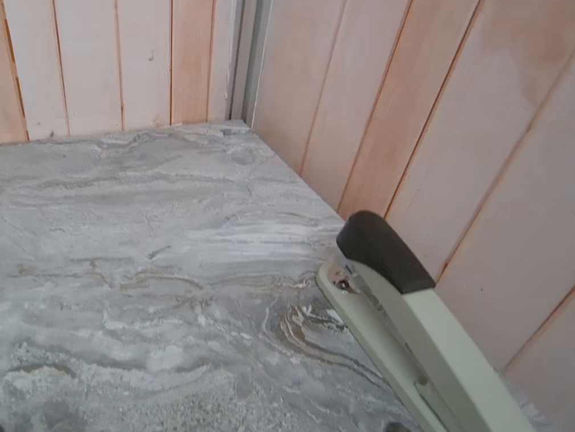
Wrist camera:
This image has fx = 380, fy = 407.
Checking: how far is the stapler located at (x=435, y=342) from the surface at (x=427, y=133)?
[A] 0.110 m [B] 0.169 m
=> B
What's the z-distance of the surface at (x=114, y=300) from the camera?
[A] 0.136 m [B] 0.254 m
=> B
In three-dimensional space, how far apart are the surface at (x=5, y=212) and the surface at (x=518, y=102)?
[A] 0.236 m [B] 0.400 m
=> B
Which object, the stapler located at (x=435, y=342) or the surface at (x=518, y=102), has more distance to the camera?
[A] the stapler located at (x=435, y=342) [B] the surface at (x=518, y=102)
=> B
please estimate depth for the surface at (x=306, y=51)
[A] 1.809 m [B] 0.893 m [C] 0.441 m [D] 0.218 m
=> C
